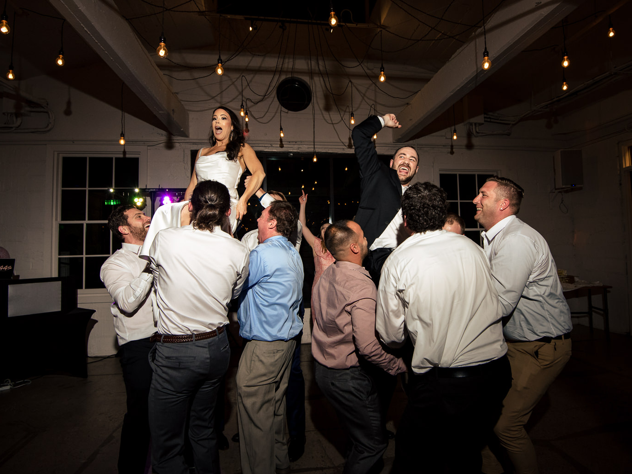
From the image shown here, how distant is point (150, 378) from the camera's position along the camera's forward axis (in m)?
2.26

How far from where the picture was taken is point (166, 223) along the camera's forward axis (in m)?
2.33

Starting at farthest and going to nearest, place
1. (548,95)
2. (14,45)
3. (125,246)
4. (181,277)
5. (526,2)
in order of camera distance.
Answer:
(548,95) > (14,45) > (526,2) > (125,246) > (181,277)

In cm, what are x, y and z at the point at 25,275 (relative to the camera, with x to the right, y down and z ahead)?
(-462, 61, 626)

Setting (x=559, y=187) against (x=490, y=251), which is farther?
(x=559, y=187)

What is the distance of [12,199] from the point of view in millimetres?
6313

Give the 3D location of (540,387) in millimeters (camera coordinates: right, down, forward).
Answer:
(1295, 864, 2054)

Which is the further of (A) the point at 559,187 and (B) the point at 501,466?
(A) the point at 559,187

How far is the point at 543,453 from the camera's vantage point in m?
2.74

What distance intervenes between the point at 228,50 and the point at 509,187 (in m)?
5.93

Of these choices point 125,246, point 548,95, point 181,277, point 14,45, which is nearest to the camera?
point 181,277

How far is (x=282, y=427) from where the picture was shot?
8.44ft

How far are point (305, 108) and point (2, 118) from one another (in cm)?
494

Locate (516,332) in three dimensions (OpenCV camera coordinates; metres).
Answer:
(1.20, 0.57, 2.12)

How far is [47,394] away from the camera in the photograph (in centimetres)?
453

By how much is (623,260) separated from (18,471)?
27.2 ft

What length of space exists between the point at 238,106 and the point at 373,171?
5182 millimetres

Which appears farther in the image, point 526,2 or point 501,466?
point 526,2

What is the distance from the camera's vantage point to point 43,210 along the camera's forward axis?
6336 millimetres

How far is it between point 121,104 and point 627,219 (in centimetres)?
896

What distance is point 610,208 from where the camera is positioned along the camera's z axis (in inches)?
248

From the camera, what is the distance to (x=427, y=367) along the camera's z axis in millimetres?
1613

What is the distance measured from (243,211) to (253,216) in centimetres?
480
